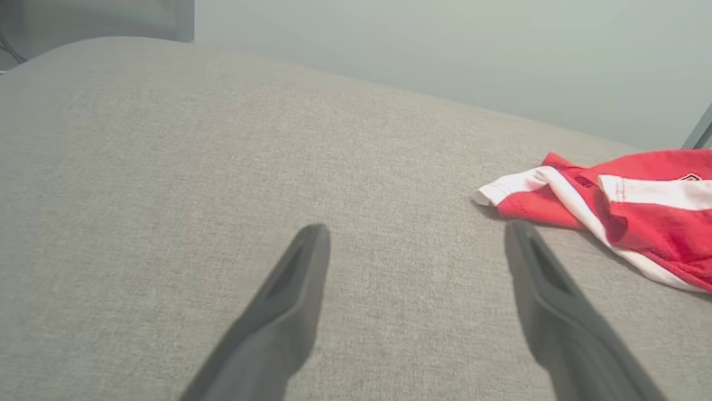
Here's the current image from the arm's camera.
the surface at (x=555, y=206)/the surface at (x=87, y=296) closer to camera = surface at (x=87, y=296)
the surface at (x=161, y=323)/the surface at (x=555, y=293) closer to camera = surface at (x=555, y=293)
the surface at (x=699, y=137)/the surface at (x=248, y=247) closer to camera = surface at (x=248, y=247)
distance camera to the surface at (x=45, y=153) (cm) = 30
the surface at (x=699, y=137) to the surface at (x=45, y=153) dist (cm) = 99
